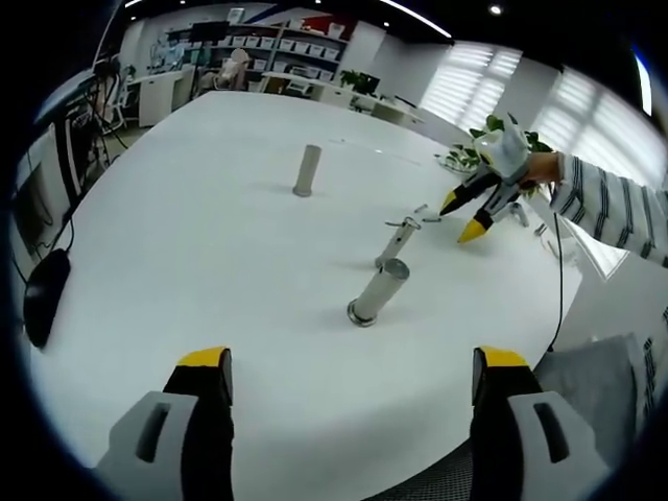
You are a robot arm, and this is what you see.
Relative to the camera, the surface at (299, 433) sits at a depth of 10 centimeters.
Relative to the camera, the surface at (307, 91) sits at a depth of 328 centimeters.
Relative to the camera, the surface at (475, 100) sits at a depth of 222 centimeters.
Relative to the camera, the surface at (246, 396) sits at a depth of 11 centimeters.
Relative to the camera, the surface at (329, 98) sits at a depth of 227 centimeters.
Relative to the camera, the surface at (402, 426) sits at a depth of 12 centimeters.
